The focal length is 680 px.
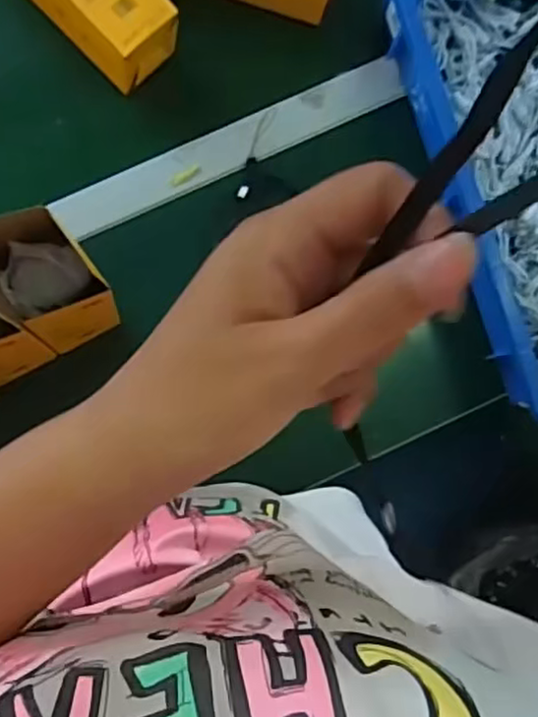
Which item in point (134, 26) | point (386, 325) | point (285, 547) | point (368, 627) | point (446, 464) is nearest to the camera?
point (386, 325)

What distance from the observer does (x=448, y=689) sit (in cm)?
20.5

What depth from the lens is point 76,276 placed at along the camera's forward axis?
1.485 feet

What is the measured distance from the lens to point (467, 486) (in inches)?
48.63

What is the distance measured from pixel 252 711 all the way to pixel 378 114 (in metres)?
0.632

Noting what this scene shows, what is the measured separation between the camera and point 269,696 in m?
0.193

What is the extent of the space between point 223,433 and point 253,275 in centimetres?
4.8

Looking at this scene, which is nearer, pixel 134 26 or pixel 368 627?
pixel 368 627

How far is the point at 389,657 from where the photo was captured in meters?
0.211

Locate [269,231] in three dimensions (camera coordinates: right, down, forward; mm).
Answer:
(0, -37, 207)

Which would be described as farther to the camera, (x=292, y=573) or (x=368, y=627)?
(x=292, y=573)

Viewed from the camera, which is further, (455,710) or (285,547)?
(285,547)

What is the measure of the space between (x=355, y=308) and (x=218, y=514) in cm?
27.6

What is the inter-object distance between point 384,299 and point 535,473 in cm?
110.9

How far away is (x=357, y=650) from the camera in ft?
0.687

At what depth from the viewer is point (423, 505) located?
126.3cm

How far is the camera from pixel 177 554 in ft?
1.288

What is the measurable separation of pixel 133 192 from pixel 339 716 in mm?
544

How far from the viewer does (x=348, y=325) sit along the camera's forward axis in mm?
195

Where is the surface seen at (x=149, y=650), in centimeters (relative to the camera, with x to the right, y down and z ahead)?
(-3.8, 9.5, 21.1)

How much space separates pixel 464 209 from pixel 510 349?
0.127 m

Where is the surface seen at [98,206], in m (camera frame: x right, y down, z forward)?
(-0.159, -0.140, 0.636)

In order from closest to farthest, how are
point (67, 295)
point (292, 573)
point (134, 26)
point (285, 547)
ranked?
point (292, 573), point (285, 547), point (67, 295), point (134, 26)
